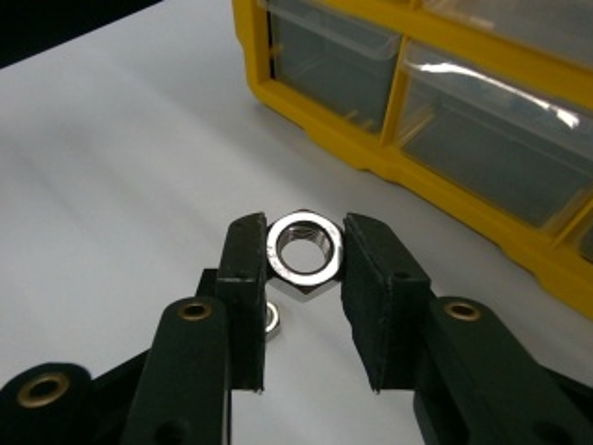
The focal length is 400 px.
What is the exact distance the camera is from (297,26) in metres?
0.283

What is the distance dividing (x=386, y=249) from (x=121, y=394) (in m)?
0.055

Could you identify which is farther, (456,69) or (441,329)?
(456,69)

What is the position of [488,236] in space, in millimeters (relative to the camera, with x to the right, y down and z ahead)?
(119, 9, 258)

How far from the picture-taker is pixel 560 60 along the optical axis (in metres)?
0.179

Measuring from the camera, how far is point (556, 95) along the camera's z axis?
0.602 feet

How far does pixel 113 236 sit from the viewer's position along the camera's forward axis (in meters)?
0.270

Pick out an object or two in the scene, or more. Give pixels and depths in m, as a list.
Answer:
- shiny steel hex nut [302, 251]: 0.262 m

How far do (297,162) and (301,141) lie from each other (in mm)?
23

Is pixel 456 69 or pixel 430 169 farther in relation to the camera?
pixel 430 169

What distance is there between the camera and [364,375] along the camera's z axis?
0.215 m

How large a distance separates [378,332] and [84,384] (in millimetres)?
51

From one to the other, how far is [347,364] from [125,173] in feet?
0.712

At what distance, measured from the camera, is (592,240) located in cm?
21.9

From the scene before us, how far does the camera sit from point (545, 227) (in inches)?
9.25

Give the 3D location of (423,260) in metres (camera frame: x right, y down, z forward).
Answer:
(0.079, 0.024, 0.258)

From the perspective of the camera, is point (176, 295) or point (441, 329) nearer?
point (441, 329)

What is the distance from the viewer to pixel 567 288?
23.2 cm
